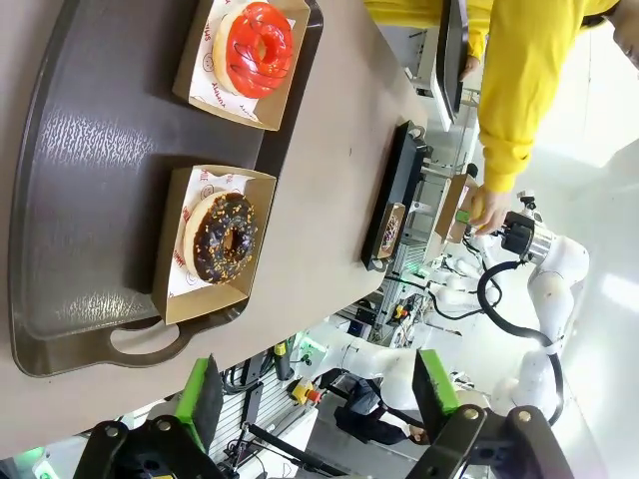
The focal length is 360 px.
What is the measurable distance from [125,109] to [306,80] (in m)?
0.22

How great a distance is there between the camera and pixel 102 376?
0.925 feet

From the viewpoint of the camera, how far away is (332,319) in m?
2.38

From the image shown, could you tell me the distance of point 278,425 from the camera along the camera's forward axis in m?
1.15

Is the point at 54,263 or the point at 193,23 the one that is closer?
the point at 54,263

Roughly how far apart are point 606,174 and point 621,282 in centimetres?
130.8

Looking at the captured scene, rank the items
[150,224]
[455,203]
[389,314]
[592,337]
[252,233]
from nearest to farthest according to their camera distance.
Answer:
[150,224], [252,233], [455,203], [389,314], [592,337]

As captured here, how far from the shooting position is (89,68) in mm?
191

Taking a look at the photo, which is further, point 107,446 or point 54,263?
point 54,263

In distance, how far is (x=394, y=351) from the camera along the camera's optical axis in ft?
3.47

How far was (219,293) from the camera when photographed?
1.260ft

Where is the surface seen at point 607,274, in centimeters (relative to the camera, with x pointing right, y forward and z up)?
(298.5, 288.0, -31.8)

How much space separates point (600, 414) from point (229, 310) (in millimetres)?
3281

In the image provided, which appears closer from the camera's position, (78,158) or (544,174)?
(78,158)

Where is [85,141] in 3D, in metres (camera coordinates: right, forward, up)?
(-0.165, 0.211, 0.073)

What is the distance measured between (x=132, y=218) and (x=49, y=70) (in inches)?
5.55

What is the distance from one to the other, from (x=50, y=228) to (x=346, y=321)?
250.6 cm

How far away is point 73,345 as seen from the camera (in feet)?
0.78

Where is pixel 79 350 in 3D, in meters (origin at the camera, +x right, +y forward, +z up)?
(-0.195, 0.240, -0.087)

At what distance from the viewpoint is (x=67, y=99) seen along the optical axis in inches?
7.33

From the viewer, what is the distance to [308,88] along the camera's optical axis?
0.44 m

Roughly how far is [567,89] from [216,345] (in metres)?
5.03

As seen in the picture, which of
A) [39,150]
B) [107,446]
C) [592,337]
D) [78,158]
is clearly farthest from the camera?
[592,337]
